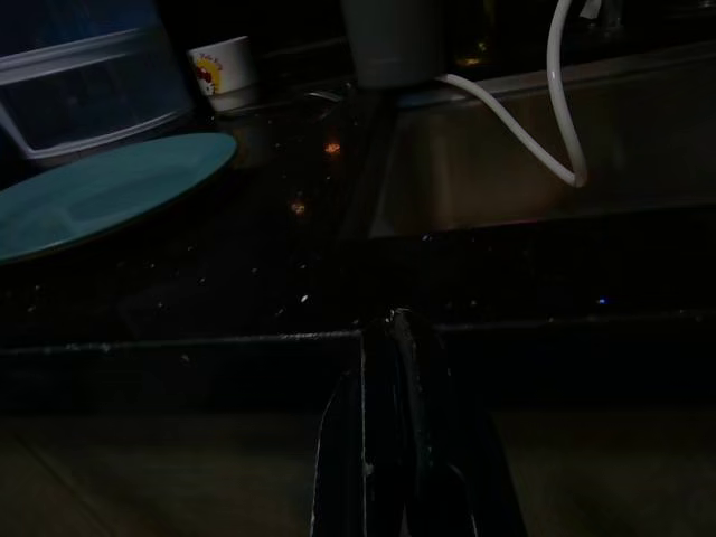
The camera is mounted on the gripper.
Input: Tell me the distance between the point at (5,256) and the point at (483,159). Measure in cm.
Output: Around 48.3 centimetres, point to point.
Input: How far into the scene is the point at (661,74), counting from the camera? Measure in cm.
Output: Somewhere near 49.7 centimetres.
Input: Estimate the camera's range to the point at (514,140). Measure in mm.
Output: About 538 millimetres.
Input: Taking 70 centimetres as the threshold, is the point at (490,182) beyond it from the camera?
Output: no
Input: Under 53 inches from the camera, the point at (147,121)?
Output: yes
